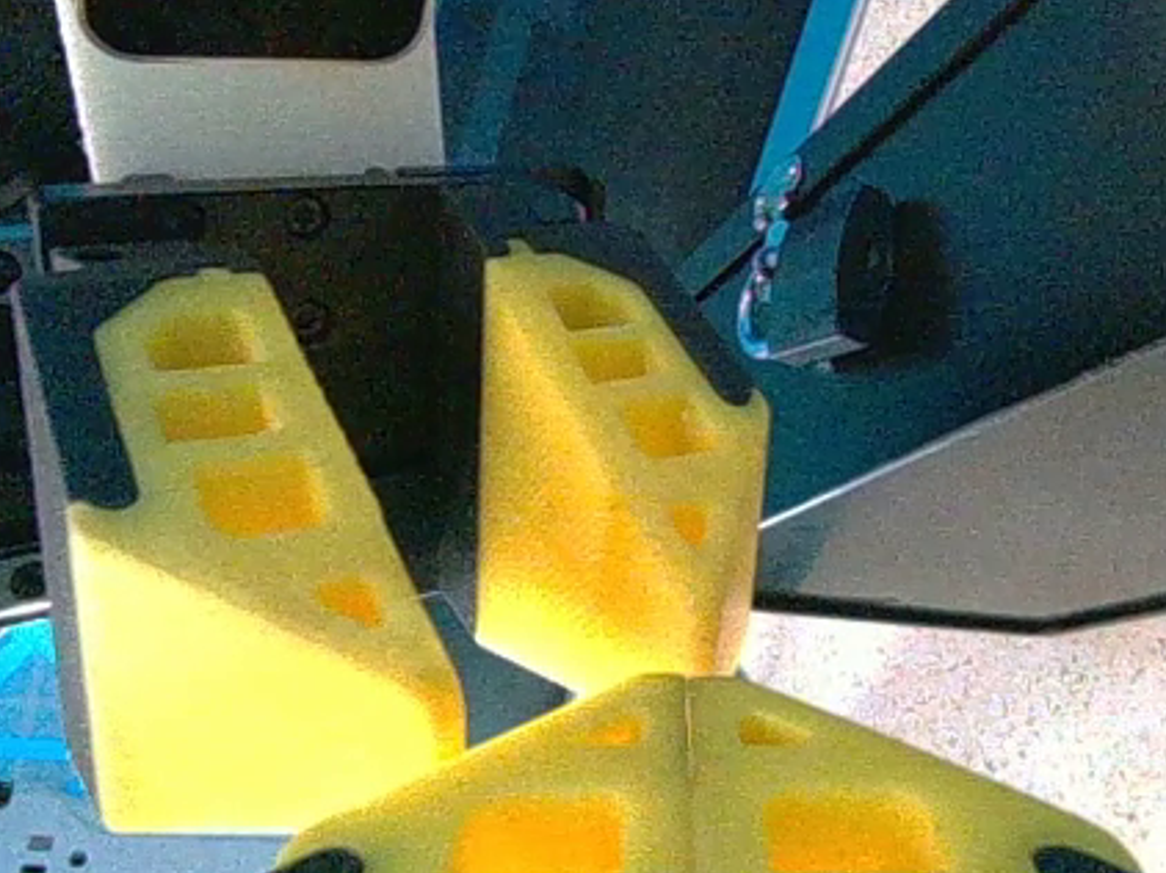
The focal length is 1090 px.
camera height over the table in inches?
11
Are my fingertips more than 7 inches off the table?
Yes.
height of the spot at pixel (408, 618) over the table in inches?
11
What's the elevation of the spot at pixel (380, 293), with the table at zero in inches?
11
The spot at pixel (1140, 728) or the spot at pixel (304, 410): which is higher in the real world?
spot at pixel (304, 410)
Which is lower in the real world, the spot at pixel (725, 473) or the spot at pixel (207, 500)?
spot at pixel (725, 473)
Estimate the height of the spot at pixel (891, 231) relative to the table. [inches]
7
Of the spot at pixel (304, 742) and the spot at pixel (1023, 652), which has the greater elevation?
spot at pixel (304, 742)
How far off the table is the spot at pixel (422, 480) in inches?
10
